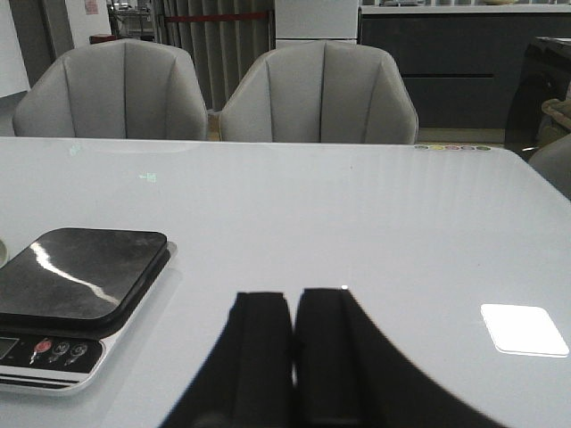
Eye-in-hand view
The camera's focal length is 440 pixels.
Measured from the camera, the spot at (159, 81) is 115 centimetres away.
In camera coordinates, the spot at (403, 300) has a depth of 42 centimetres.
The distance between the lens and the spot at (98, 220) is 58 centimetres.
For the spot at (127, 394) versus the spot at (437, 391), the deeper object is the spot at (127, 394).
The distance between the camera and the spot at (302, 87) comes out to 114 centimetres.
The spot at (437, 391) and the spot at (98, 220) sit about 58 centimetres from each other.
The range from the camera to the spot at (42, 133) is 112 centimetres.
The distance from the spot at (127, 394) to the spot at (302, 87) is 94 centimetres.
